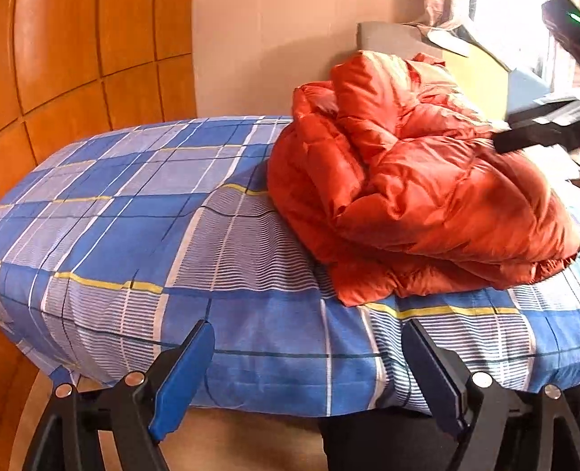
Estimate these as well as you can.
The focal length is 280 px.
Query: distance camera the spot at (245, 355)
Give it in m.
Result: approx. 0.184 meters
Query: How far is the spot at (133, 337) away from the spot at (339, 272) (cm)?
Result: approx. 17.8 centimeters
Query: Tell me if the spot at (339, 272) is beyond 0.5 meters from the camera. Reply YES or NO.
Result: NO
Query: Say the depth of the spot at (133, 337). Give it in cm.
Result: approx. 19.3 centimeters
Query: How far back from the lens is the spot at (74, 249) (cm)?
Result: approx. 26.1 centimeters
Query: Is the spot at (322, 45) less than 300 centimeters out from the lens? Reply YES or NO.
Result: YES
